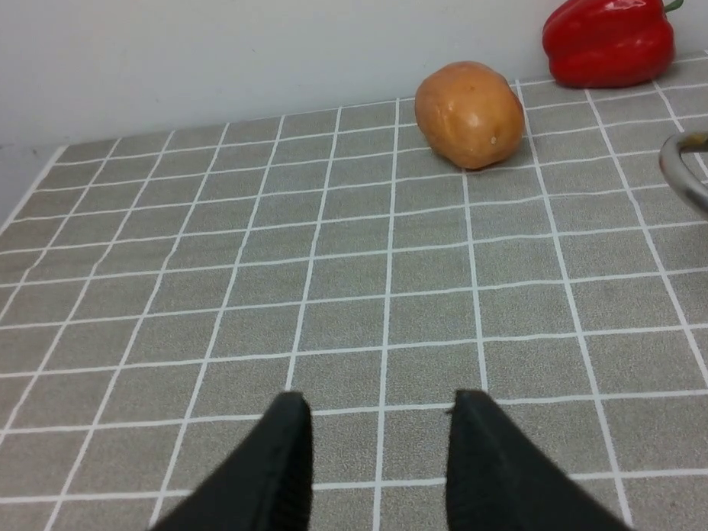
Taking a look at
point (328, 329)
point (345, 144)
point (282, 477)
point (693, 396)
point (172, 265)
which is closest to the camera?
point (282, 477)

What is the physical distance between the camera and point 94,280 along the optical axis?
415 millimetres

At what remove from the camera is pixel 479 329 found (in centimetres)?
32.9

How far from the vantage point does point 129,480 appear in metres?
0.296

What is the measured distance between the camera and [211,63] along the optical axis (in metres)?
0.531

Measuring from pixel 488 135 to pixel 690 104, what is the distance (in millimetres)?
156

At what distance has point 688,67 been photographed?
19.62 inches

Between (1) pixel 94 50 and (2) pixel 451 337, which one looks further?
(1) pixel 94 50

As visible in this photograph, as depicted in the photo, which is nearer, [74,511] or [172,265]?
[74,511]

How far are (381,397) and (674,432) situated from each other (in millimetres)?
119

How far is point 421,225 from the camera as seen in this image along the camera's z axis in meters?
0.403

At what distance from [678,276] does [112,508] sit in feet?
0.913

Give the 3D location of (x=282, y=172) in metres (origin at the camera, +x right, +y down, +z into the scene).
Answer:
(-0.049, -0.064, 0.478)

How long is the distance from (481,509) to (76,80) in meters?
0.533

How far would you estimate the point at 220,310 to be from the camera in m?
0.373

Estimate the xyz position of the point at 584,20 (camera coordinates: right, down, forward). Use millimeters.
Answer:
(154, -164, 461)

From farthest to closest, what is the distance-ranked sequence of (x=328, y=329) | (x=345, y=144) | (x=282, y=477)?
(x=345, y=144), (x=328, y=329), (x=282, y=477)

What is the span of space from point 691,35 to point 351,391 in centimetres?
41.8

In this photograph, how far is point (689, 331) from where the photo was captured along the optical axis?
0.306 metres

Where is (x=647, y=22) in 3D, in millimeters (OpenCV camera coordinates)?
(192, -159, 451)

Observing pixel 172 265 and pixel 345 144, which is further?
pixel 345 144

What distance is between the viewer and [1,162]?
1.925ft

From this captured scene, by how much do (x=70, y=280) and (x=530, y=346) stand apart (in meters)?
0.274
